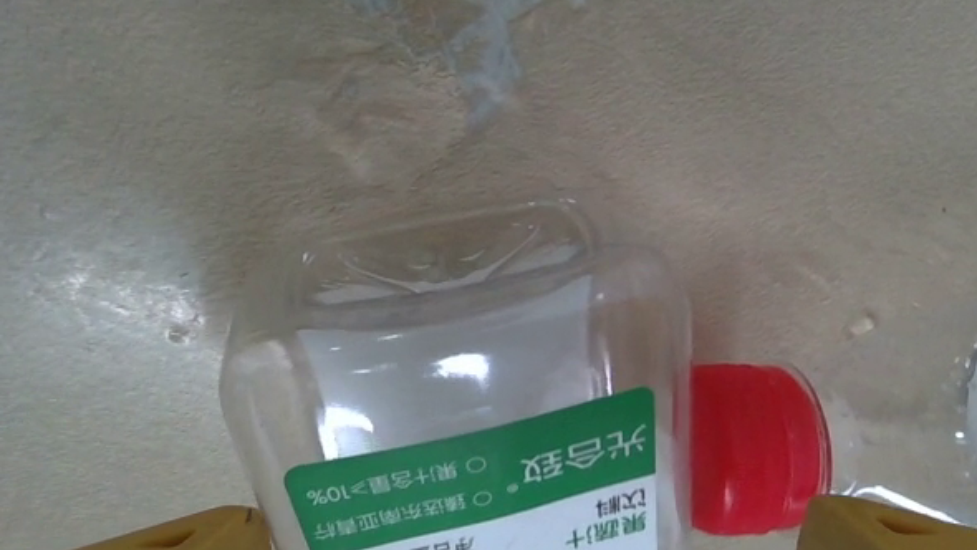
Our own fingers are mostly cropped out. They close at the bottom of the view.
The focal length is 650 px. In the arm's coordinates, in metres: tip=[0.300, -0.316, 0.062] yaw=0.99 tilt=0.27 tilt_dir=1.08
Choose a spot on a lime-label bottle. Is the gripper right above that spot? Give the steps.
Lime-label bottle: pixel (481, 448)
Going straight down, the gripper lands at: (524, 517)
Gap right in the picture ≈ -0.006 m
Gap up in the picture ≈ 0.014 m
Picture right, in the arm's axes = (cos(yaw), sin(yaw)) = (cos(0.99), sin(0.99)) = (0.549, 0.836)
Picture up, in the arm's axes = (-sin(yaw), cos(yaw)) = (-0.836, 0.549)
Move = gap right · picture right + gap up · picture up = -0.006 · (0.549, 0.836) + 0.014 · (-0.836, 0.549) = (-0.015, 0.003) m
Target = tip + move = (0.300, -0.316) + (-0.015, 0.003) = (0.285, -0.313) m
Distance to move = √((-0.015)² + 0.003²) = 0.015 m
Lined up (within 0.02 m)? 0.015 < 0.02, so yes
